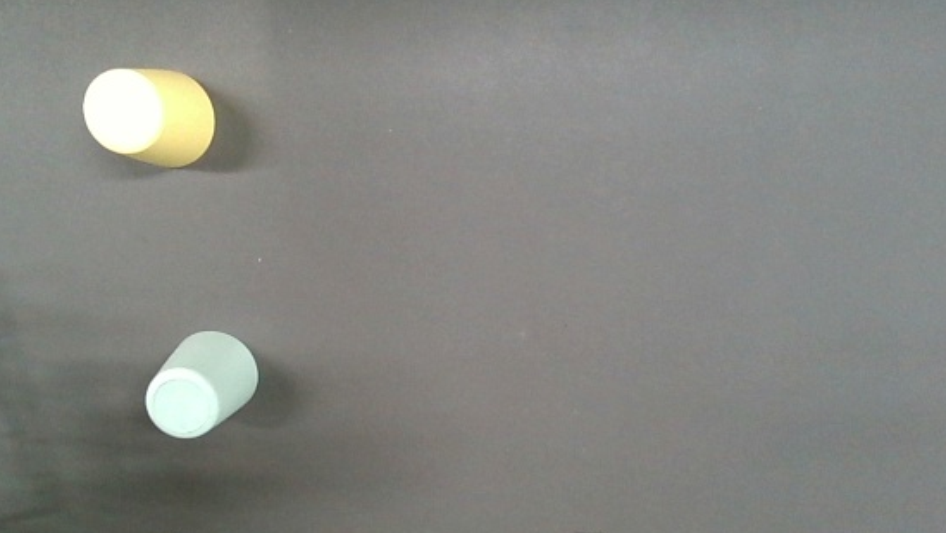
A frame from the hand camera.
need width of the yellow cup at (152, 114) 65 millimetres
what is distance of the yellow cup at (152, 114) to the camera 454 millimetres
